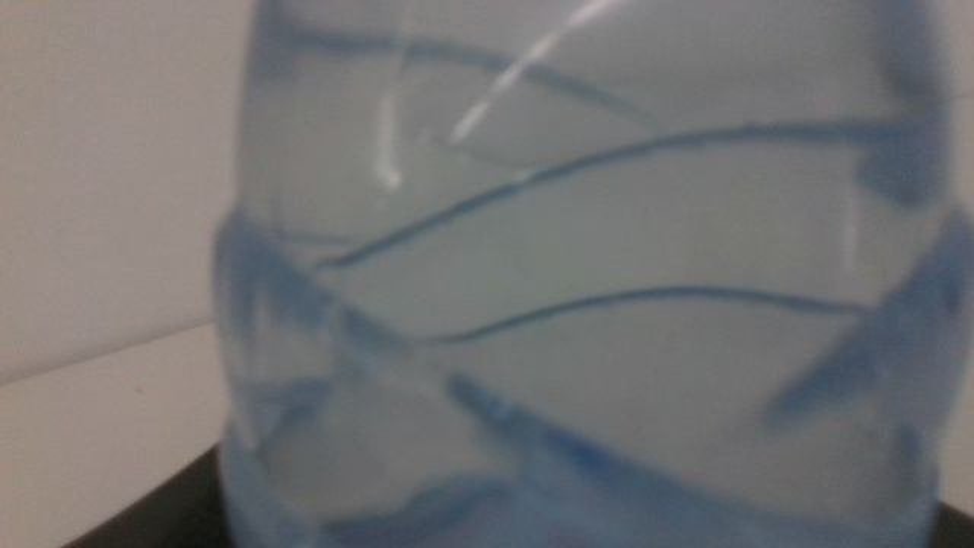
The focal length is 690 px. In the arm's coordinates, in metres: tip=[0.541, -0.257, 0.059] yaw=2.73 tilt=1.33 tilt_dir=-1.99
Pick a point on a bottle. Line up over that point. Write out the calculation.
Bottle: at (579, 289)
Going straight down, the gripper lands at: (504, 535)
Error right in the image ≈ 0.031 m
Error up in the image ≈ 0.121 m
Image right, in the arm's axes = (cos(yaw), sin(yaw)) = (cos(2.73), sin(2.73)) = (-0.916, 0.400)
Image up, in the arm's axes = (-sin(yaw), cos(yaw)) = (-0.400, -0.916)
Move = error right × image right + error up × image up = 0.031 × (-0.916, 0.400) + 0.121 × (-0.400, -0.916) = (-0.077, -0.098) m
Target = tip + move = (0.541, -0.257) + (-0.077, -0.098) = (0.464, -0.355) m
Distance to move = √((-0.077)² + (-0.098)²) = 0.125 m
Lined up before moving (within 0.02 m)? 0.125 ≥ 0.02, so no
